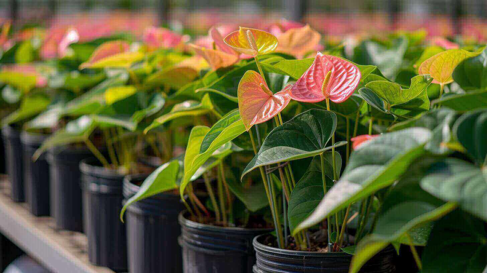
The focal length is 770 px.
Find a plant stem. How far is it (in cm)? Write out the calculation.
Location: (269, 196)
Edge pixels: (250, 129), (280, 247)
Size in pixels = sqrt((280 - 250)^2 + (247 - 129)^2) = 122 px
Real size ≈ 16.3 cm
Distance from the camera = focal length * real size / size in pixels = 770 * 16.3 / 122 = 102.9 cm
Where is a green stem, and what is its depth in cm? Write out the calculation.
Location: (212, 196)
Edge pixels: (204, 172), (219, 221)
Size in pixels = sqrt((219 - 204)^2 + (221 - 172)^2) = 51 px
Real size ≈ 8.2 cm
Distance from the camera = focal length * real size / size in pixels = 770 * 8.2 / 51 = 123.8 cm
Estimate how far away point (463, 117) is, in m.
0.737
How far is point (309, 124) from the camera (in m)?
0.899
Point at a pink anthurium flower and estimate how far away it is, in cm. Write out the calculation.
Location: (326, 80)
Edge pixels: (289, 92), (359, 70)
Size in pixels = sqrt((359 - 289)^2 + (92 - 70)^2) = 73 px
Real size ≈ 8.2 cm
Distance from the camera = focal length * real size / size in pixels = 770 * 8.2 / 73 = 86.5 cm
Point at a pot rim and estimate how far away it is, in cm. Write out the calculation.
Location: (292, 252)
Edge pixels: (252, 243), (352, 255)
Size in pixels = sqrt((352 - 252)^2 + (255 - 243)^2) = 101 px
Real size ≈ 12.3 cm
Distance from the camera = focal length * real size / size in pixels = 770 * 12.3 / 101 = 93.8 cm
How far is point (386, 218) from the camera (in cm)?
73.6
